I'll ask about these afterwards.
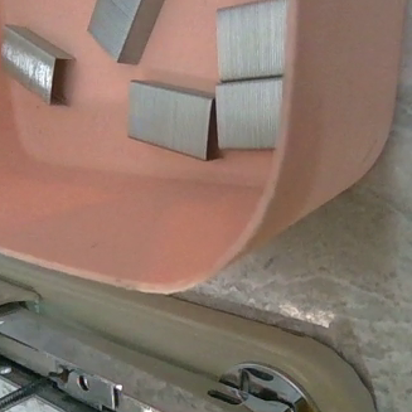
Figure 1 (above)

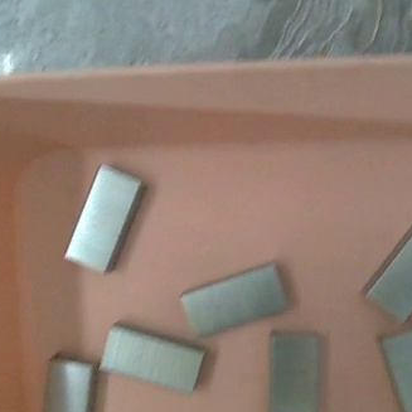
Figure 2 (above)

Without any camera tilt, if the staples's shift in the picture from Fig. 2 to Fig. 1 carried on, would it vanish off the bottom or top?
top

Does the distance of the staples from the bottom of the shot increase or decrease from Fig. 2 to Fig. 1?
increase

